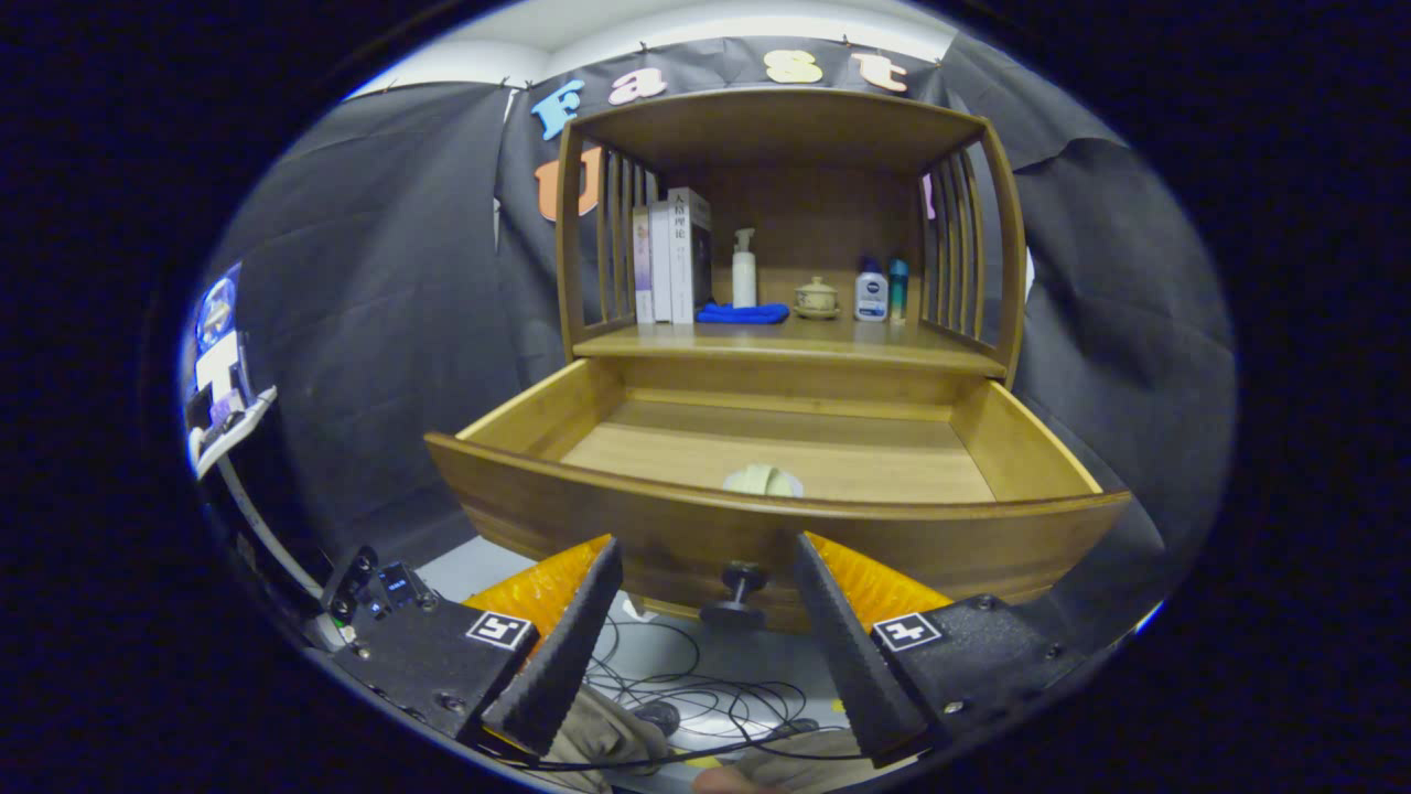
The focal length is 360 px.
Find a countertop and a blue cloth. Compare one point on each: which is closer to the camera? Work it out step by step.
Countertop: pixel (772, 344), depth ≈ 39.5 cm
Blue cloth: pixel (742, 313), depth ≈ 56.4 cm
Compare the depths: 39.5 < 56.4
Closer: countertop
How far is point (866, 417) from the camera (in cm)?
47.2
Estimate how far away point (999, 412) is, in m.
0.290
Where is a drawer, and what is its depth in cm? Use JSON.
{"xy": [772, 518], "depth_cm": 14.3}
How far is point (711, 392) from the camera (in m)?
0.519
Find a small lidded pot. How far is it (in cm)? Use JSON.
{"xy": [816, 296], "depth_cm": 58.2}
